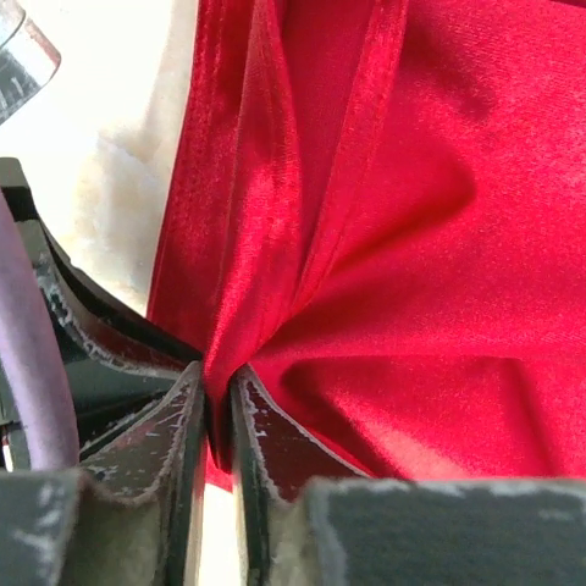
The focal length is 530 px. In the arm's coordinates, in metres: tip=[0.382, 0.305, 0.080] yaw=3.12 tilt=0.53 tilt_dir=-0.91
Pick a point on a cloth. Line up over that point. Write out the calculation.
Cloth: at (454, 244)
Where the gripper would land: (273, 290)
Gap right in the picture: about 0.057 m
Gap up in the picture: about 0.027 m
Picture right, in the arm's axes = (cos(yaw), sin(yaw)) = (cos(3.12), sin(3.12)) = (-1.000, 0.022)
Picture up, in the arm's axes = (-sin(yaw), cos(yaw)) = (-0.022, -1.000)
Move = gap right * picture right + gap up * picture up = 0.057 * (-1.000, 0.022) + 0.027 * (-0.022, -1.000) = (-0.058, -0.026) m
New position = tip + move = (0.382, 0.305) + (-0.058, -0.026) = (0.324, 0.279) m
Distance to move = sqrt((-0.058)^2 + (-0.026)^2) = 0.064 m
Lined up to begin with (within 0.02 m)? 0.064 >= 0.02, so no
